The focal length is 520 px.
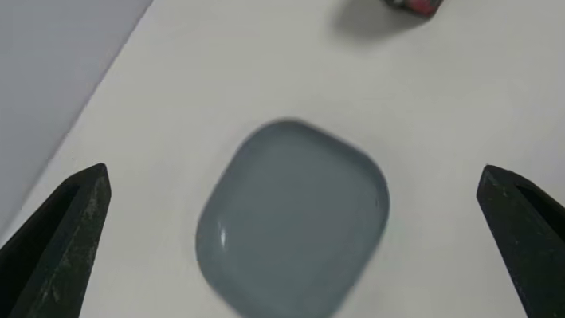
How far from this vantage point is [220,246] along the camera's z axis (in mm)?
386

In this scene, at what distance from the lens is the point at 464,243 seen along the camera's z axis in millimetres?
301

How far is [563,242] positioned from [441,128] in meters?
0.243

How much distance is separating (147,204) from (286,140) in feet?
0.482

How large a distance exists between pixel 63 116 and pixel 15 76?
65mm

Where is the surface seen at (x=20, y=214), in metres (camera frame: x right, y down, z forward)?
(-0.294, 0.062, 0.552)

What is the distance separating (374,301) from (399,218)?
0.054 metres

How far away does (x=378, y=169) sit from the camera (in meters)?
0.342

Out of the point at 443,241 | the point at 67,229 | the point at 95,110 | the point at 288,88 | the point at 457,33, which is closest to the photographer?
the point at 67,229

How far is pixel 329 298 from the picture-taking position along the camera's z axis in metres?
0.333

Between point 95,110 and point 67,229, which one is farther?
point 95,110

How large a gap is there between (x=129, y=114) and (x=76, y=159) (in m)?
0.082

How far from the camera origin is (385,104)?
356 millimetres

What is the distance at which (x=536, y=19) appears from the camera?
32.0 centimetres

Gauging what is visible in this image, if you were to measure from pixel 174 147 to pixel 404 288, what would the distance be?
23.6 cm

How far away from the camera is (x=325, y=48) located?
1.300 ft

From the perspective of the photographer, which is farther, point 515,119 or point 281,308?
point 281,308

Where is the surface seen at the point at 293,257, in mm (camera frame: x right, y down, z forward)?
(7, 69, 355)

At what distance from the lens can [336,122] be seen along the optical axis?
371 millimetres

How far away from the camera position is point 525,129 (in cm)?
30.4

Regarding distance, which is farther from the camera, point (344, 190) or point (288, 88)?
point (288, 88)

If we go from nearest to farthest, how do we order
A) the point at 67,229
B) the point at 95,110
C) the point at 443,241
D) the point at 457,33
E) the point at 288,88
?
the point at 67,229 → the point at 443,241 → the point at 457,33 → the point at 288,88 → the point at 95,110

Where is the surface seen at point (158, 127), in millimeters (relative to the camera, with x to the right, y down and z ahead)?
(-115, -29, 469)
